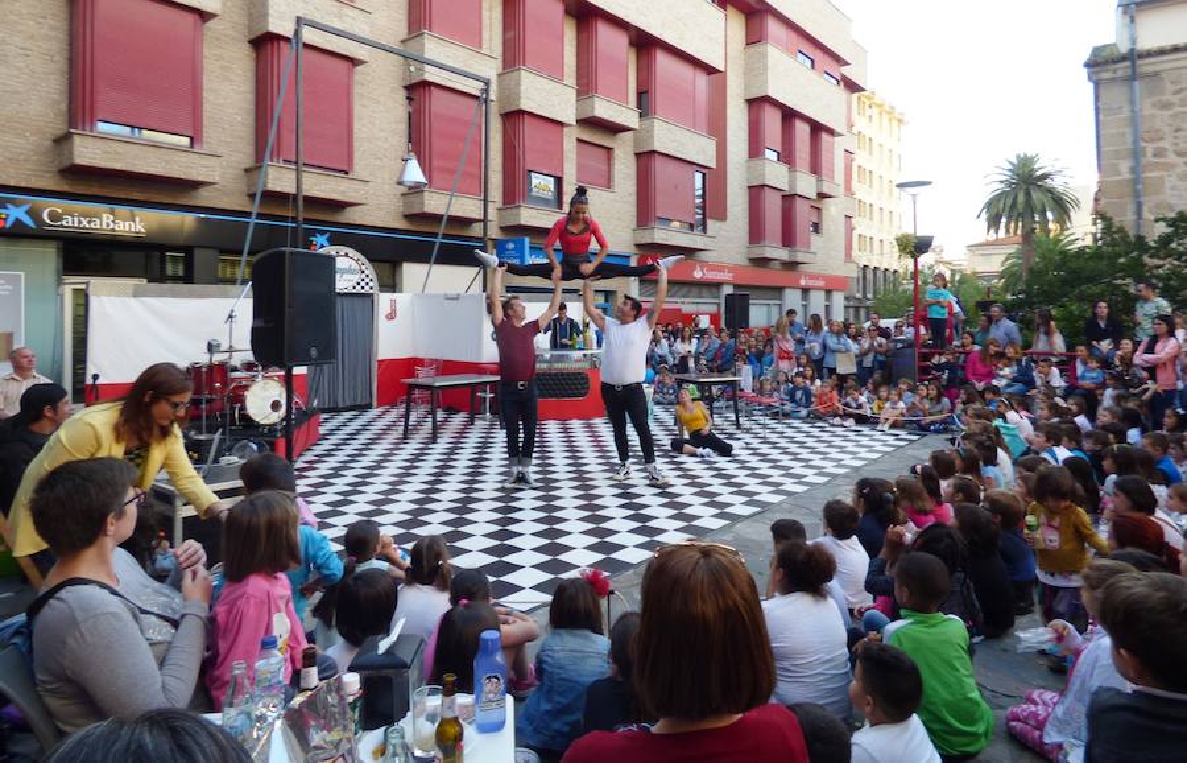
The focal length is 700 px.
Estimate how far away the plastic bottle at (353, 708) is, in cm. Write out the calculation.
Edges: (347, 672), (359, 734)
Physical size ~ 16.9 cm
Size in the image = sqrt((359 - 347)**2 + (734 - 672)**2) = 63 px
Distance from the camera = focal length * physical size / size in the image = 700 * 16.9 / 63 = 187.8 cm
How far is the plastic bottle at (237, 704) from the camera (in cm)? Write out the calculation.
Edges: (242, 660), (242, 744)
Physical size ~ 23.1 cm
Size in the image = 744 - 660 = 84 px
Distance from the camera = focal length * physical size / size in the image = 700 * 23.1 / 84 = 192.5 cm
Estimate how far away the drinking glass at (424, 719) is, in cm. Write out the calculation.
Edges: (428, 685), (427, 762)
Physical size ~ 22.0 cm
Size in the image = sqrt((428 - 427)**2 + (762 - 685)**2) = 77 px
Distance from the camera = focal length * physical size / size in the image = 700 * 22.0 / 77 = 200.0 cm
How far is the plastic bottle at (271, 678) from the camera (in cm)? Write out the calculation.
Edges: (268, 635), (271, 721)
Physical size ~ 25.4 cm
Size in the image = sqrt((271 - 268)**2 + (721 - 635)**2) = 86 px
Distance from the camera = focal length * physical size / size in the image = 700 * 25.4 / 86 = 206.7 cm
